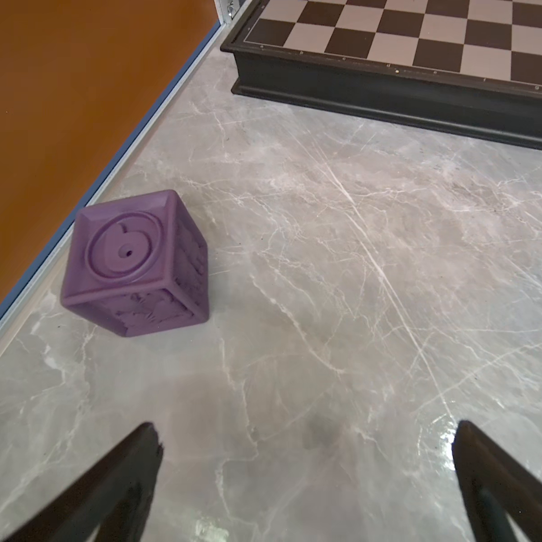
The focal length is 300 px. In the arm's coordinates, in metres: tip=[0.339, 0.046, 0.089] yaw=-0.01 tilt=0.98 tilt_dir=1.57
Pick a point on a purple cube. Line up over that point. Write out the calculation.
Purple cube: at (137, 263)
Where the gripper would land: (310, 441)
Gap right in the picture ≈ -0.085 m
Gap up in the picture ≈ 0.074 m
Picture right, in the arm's axes = (cos(yaw), sin(yaw)) = (cos(-0.01), sin(-0.01)) = (1.000, -0.010)
Picture up, in the arm's axes = (-sin(yaw), cos(yaw)) = (0.010, 1.000)
Move = gap right × picture right + gap up × picture up = -0.085 × (1.000, -0.010) + 0.074 × (0.010, 1.000) = (-0.084, 0.075) m
Goal = tip + move = (0.339, 0.046) + (-0.084, 0.075) = (0.255, 0.121) m
Distance to move = √((-0.084)² + 0.075²) = 0.113 m
Lined up to begin with (within 0.02 m)? 0.113 ≥ 0.02, so no
